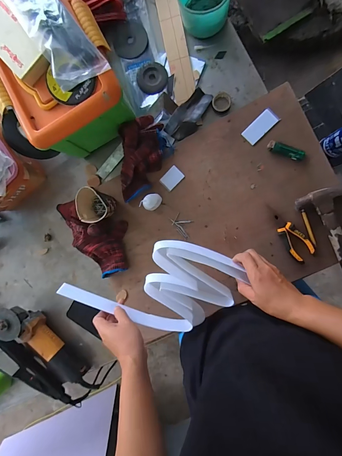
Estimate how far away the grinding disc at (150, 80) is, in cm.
63.3
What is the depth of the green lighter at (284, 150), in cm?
58.4
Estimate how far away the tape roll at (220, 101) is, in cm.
61.1
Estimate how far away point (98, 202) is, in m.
0.59
